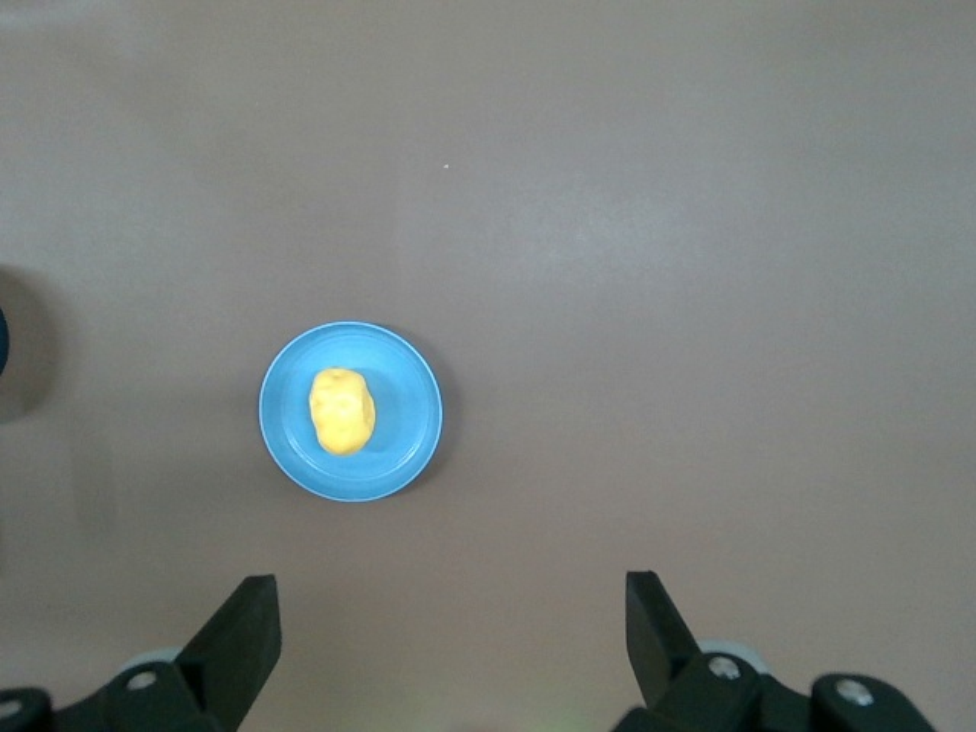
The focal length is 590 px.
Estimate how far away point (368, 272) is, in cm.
64.2
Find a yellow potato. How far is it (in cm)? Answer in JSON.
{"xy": [340, 400], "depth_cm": 60.4}
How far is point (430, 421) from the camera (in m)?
0.648
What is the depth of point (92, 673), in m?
0.691
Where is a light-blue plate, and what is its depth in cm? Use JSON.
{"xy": [401, 382], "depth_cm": 65.0}
